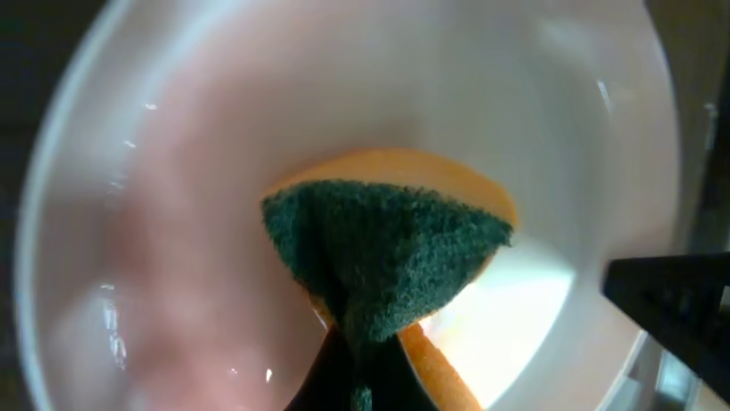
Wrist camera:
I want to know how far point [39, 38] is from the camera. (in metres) Around 0.073 m
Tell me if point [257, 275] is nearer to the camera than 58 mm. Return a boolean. False
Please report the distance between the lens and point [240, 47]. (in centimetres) Around 9.0 cm
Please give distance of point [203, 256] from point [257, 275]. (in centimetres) Around 1.5 cm
